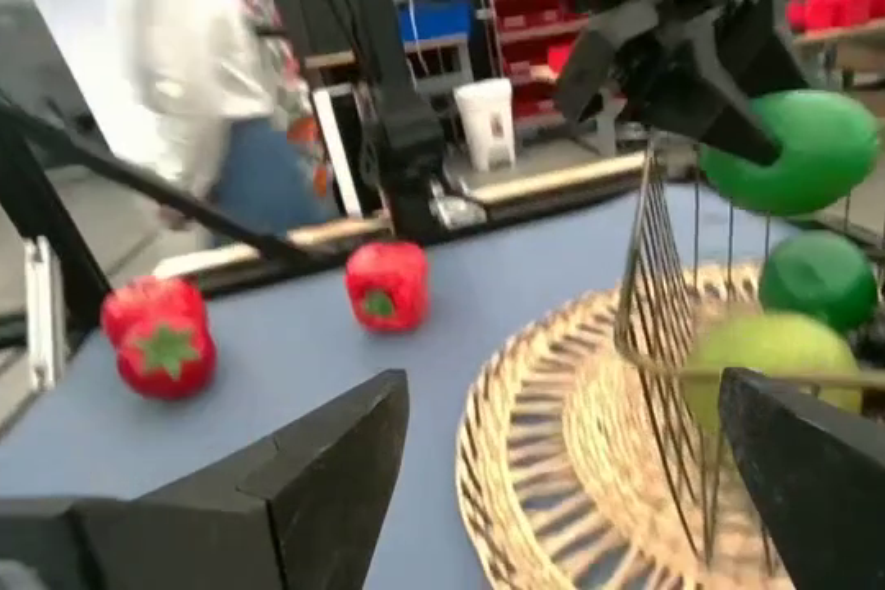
**Question:** If the camera pans steadily, which direction, left or right, keeps the red round fruit at (166, 353) in view the longest?
**Answer:** Left.

**Question:** Judged from the camera's view, is the sentence 'the red round fruit at (166, 353) is not on the gripper's right' true or false?
**Answer:** True.

